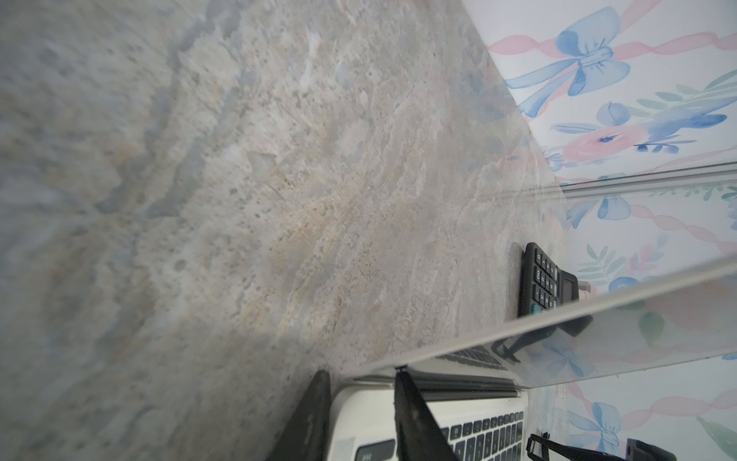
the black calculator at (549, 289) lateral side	right
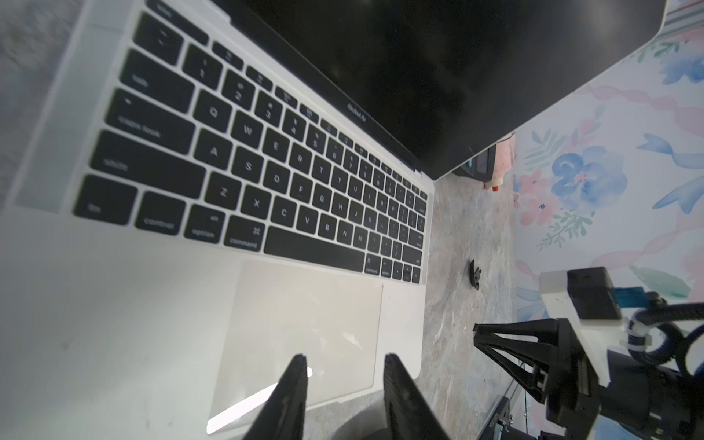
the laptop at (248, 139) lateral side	left
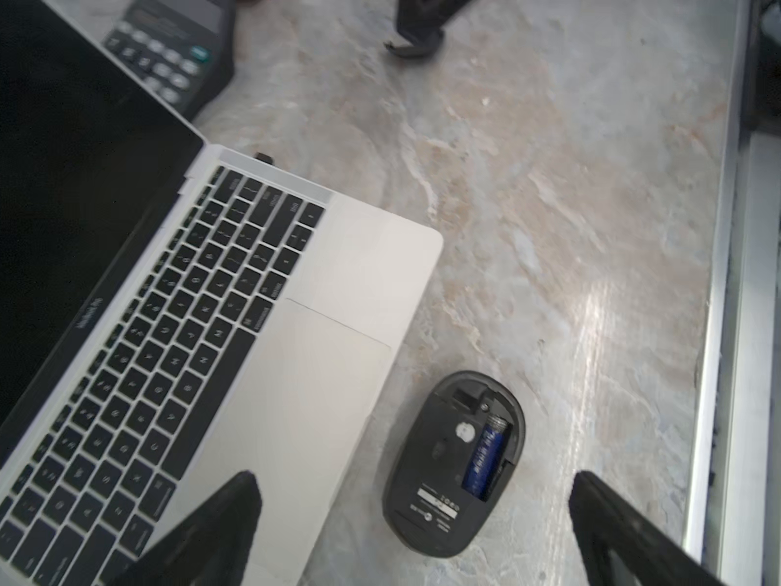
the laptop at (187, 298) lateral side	left
